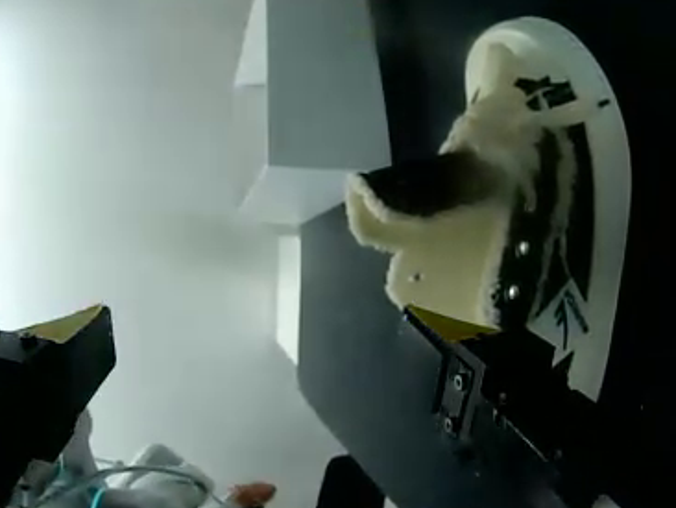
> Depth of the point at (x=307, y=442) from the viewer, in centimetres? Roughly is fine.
175
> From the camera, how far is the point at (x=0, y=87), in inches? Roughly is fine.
46
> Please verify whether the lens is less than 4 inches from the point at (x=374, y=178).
No
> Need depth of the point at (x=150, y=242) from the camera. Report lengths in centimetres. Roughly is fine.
146
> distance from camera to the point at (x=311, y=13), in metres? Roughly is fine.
0.41
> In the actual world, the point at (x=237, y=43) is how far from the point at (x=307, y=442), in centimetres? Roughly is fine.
193
